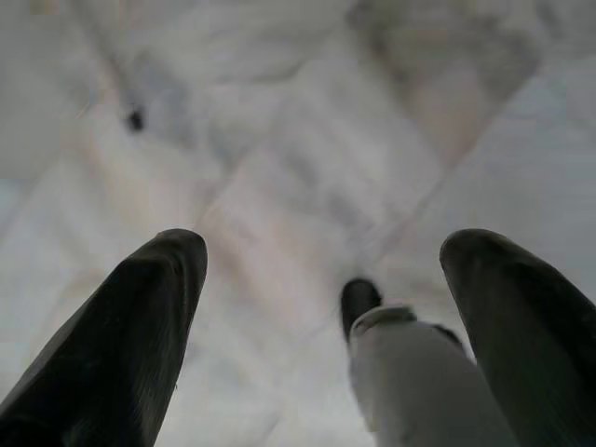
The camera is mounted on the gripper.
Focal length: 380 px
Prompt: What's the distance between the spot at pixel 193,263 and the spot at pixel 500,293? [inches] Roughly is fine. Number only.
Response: 3

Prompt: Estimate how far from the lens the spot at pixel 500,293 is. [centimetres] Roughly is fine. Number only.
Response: 8

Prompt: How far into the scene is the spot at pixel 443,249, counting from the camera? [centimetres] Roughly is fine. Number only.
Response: 10

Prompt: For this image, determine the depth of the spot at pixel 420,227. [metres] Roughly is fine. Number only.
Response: 0.63

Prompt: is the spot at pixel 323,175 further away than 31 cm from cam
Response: Yes.

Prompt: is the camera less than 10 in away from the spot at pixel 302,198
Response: No.

